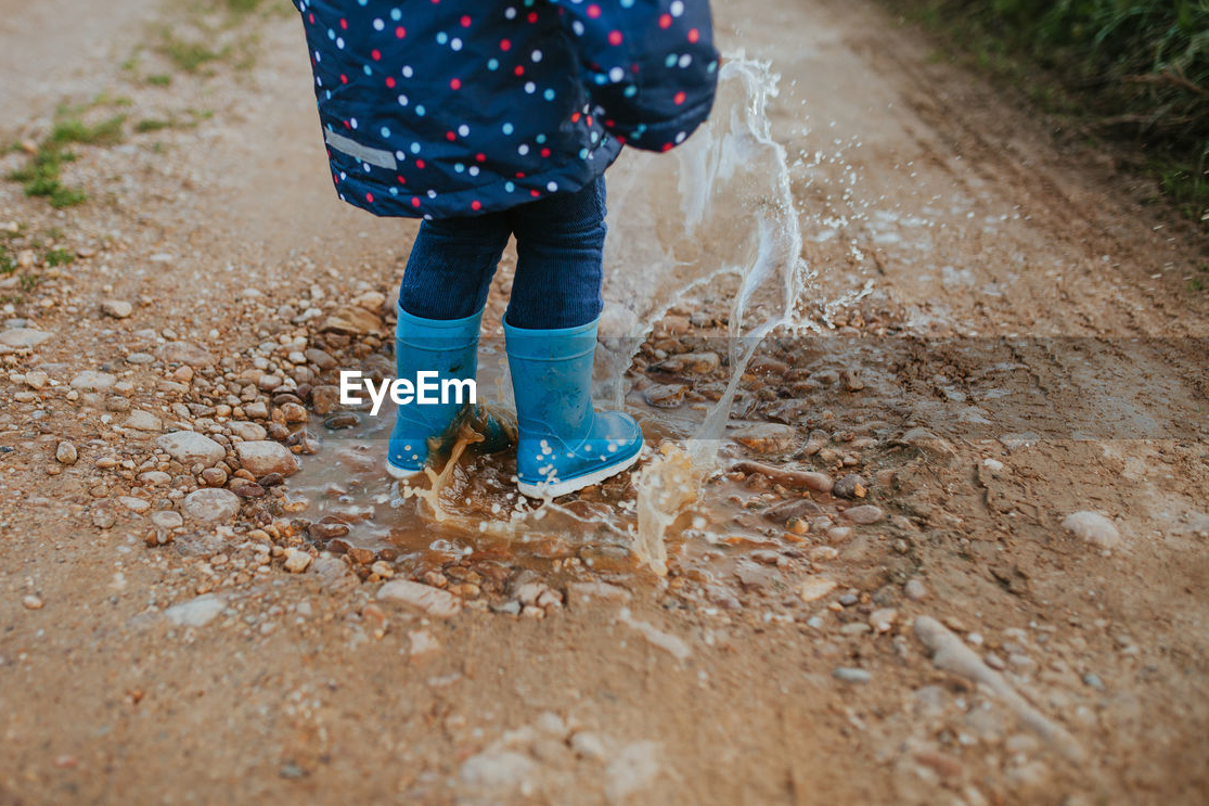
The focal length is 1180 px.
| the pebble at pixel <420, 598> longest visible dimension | 9cm |
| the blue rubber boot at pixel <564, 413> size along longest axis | 19cm |
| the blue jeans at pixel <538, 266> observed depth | 131cm |
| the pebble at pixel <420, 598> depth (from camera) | 123cm |
